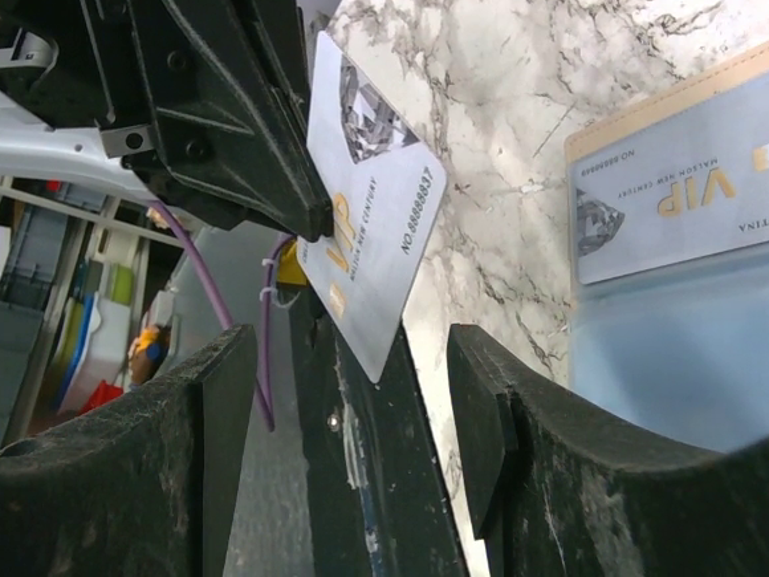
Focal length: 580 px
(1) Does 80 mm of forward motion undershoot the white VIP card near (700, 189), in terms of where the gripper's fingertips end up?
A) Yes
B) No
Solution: B) No
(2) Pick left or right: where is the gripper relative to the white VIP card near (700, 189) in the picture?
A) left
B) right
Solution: A) left
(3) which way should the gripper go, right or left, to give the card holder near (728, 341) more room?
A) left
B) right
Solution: A) left
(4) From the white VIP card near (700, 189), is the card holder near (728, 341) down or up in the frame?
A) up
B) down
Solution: B) down
